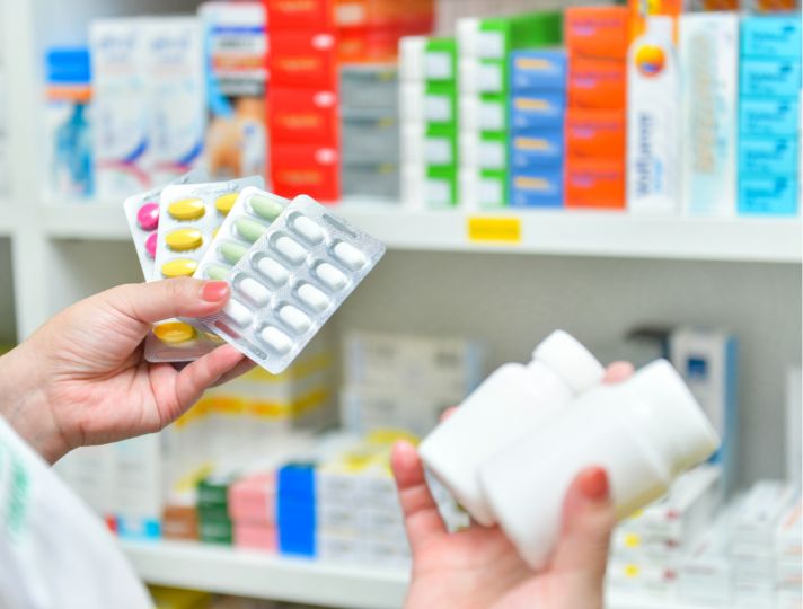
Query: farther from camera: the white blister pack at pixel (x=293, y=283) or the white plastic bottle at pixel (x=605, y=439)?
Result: the white blister pack
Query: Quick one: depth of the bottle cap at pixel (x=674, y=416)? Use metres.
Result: 0.96 m
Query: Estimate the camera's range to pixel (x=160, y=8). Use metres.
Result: 1.73 m
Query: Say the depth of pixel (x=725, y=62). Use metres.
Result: 1.38 m
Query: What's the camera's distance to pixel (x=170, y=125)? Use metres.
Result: 1.56 m
